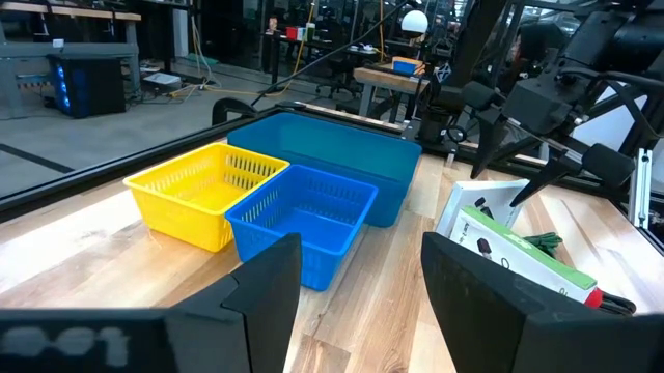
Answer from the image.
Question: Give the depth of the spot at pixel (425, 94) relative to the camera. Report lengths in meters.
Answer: 0.704 meters

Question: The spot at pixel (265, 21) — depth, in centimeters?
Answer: 390.5 centimeters

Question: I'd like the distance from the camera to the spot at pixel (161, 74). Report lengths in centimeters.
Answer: 378.0 centimeters

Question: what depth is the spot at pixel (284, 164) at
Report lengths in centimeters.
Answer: 40.8 centimeters

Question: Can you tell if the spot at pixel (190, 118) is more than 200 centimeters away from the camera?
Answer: yep

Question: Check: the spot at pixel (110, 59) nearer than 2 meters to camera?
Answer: nope

